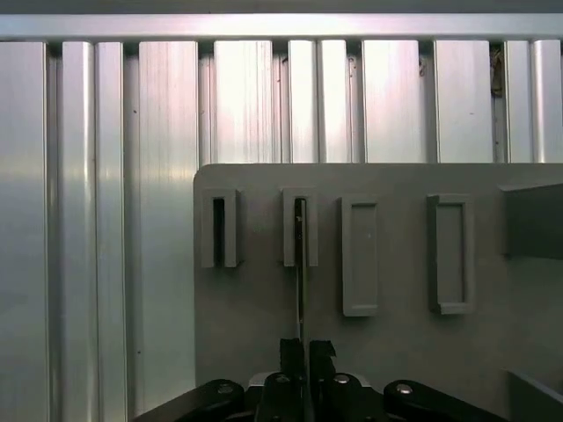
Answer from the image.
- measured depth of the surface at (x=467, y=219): 0.168 metres
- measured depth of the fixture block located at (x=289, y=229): 0.164 metres
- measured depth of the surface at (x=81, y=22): 0.182 metres
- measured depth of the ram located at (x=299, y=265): 0.163 metres
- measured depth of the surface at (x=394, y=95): 0.187 metres
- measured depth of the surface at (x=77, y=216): 0.182 metres
